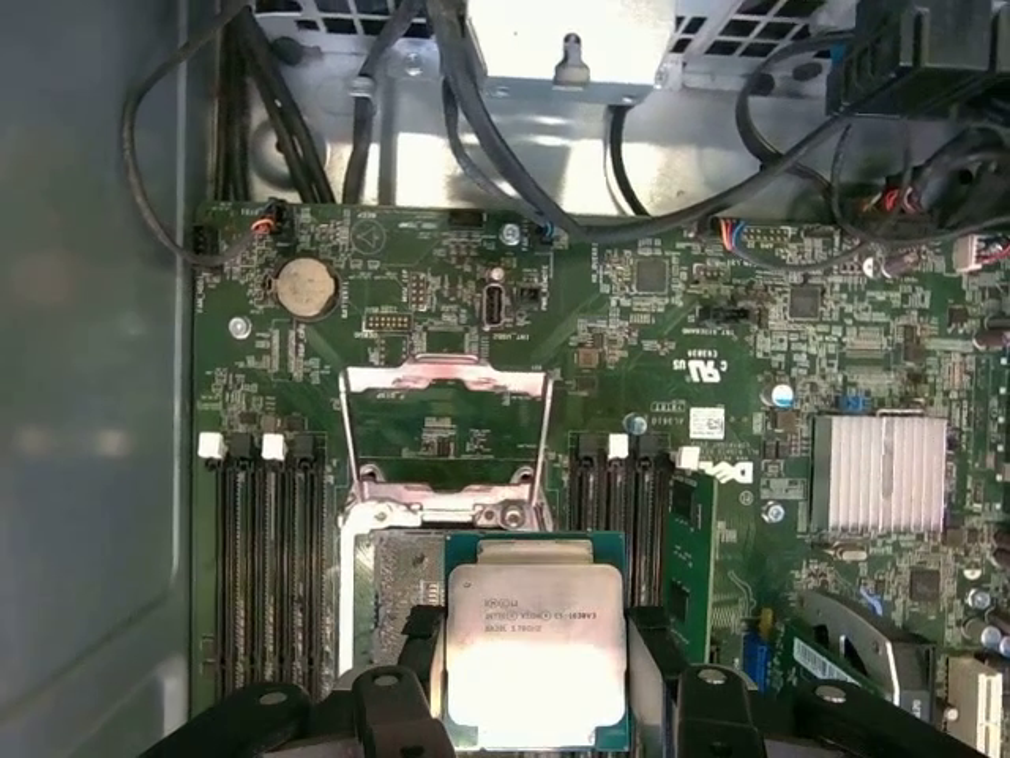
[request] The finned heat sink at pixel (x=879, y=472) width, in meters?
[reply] 0.048
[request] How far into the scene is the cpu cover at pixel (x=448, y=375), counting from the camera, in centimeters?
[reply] 22.1
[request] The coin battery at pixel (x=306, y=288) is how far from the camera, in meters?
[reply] 0.215
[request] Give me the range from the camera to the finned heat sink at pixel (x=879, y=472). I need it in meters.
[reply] 0.223
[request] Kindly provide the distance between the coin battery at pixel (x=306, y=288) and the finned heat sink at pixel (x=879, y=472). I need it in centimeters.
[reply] 21.3
